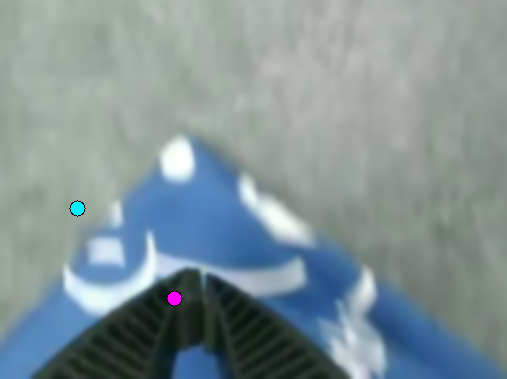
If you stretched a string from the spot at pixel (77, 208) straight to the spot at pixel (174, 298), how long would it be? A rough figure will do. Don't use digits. Five centimetres.
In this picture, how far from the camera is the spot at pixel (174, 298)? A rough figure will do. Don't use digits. Twelve centimetres.
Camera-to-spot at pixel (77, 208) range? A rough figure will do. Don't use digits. Fifteen centimetres.
